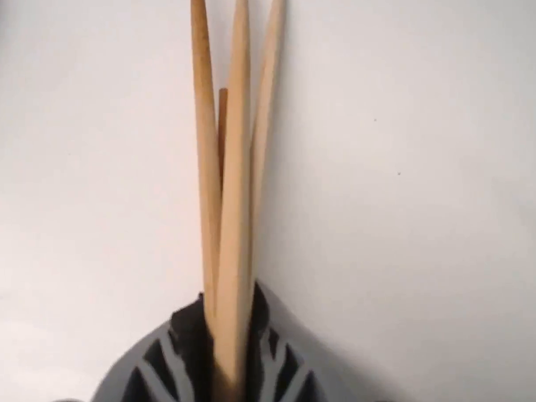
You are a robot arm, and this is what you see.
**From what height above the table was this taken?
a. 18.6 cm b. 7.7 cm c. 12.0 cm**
c

